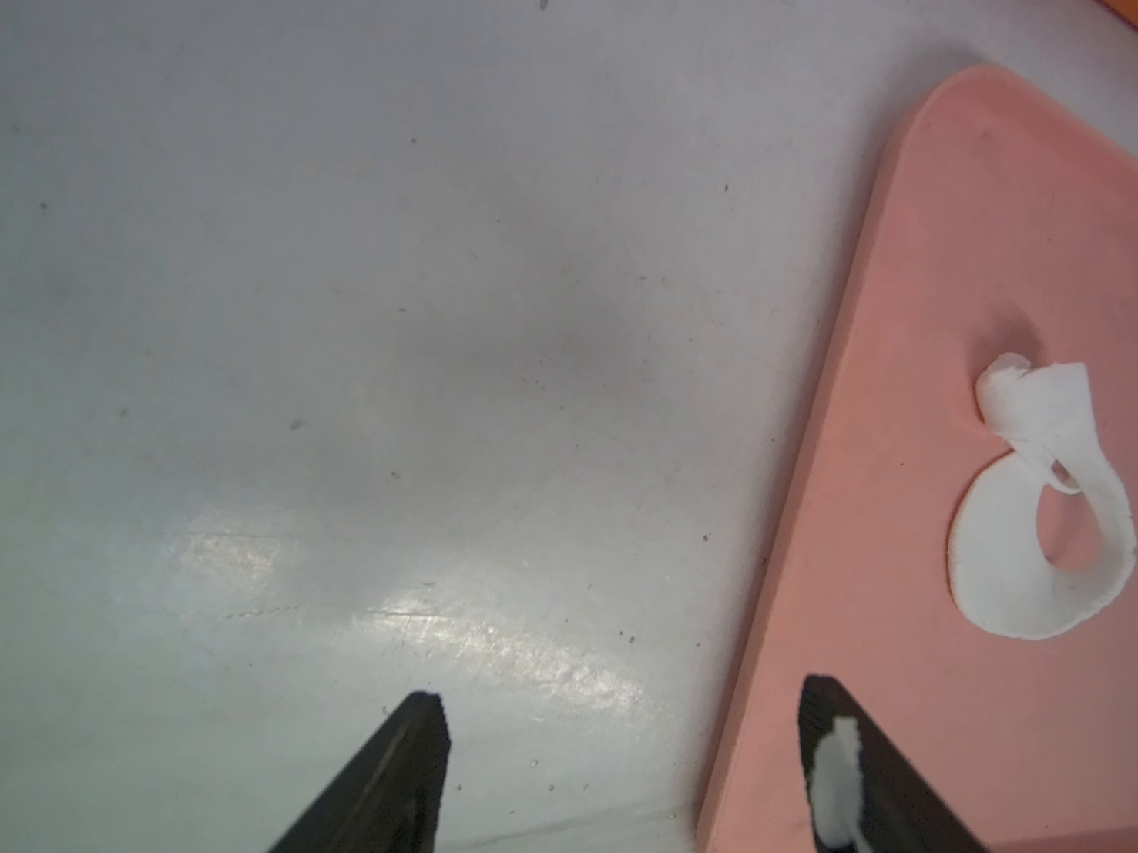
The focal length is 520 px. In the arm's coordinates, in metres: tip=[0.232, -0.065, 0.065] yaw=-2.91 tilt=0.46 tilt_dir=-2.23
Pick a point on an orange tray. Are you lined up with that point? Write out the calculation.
Orange tray: at (1094, 742)
Spot straight below the gripper: (521, 573)
Error right in the picture ≈ 0.278 m
Error up in the picture ≈ -0.129 m
Picture right, in the arm's axes = (cos(yaw), sin(yaw)) = (cos(-2.91), sin(-2.91)) = (-0.973, -0.230)
Picture up, in the arm's axes = (-sin(yaw), cos(yaw)) = (0.230, -0.973)
Move = error right × picture right + error up × picture up = 0.278 × (-0.973, -0.230) + (-0.129) × (0.230, -0.973) = (-0.300, 0.062) m
Goal = tip + move = (0.232, -0.065) + (-0.300, 0.062) = (-0.068, -0.003) m
Length of the move = √((-0.300)² + 0.062²) = 0.306 m
Lined up (within 0.02 m)? 0.306 ≥ 0.02, so no
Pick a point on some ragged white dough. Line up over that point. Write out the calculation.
Ragged white dough: at (1017, 597)
Spot straight below the gripper: (521, 573)
Error right in the picture ≈ 0.190 m
Error up in the picture ≈ -0.037 m
Picture right, in the arm's axes = (cos(yaw), sin(yaw)) = (cos(-2.91), sin(-2.91)) = (-0.973, -0.230)
Picture up, in the arm's axes = (-sin(yaw), cos(yaw)) = (0.230, -0.973)
Move = error right × picture right + error up × picture up = 0.190 × (-0.973, -0.230) + (-0.037) × (0.230, -0.973) = (-0.193, -0.008) m
Goal = tip + move = (0.232, -0.065) + (-0.193, -0.008) = (0.039, -0.073) m
Length of the move = √((-0.193)² + (-0.008)²) = 0.193 m
Already lined up (within 0.02 m)? 0.193 ≥ 0.02, so no
